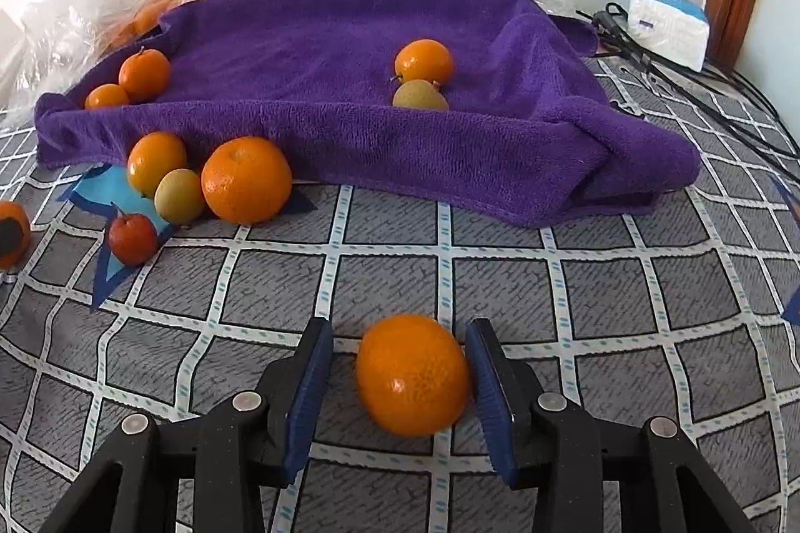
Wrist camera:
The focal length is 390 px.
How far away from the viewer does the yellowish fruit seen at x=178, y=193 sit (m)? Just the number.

0.149

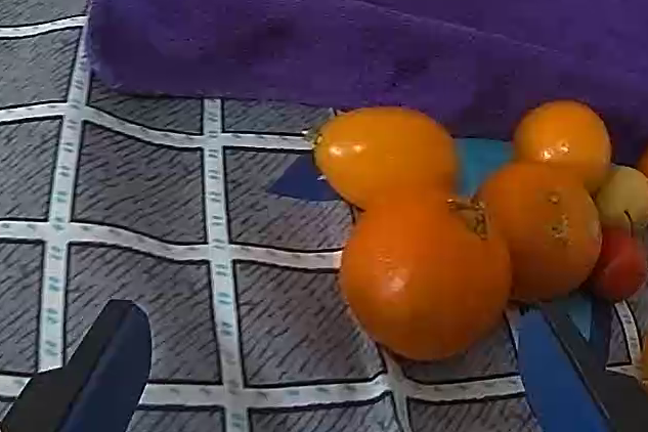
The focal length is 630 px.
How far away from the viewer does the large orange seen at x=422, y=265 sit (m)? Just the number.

0.137

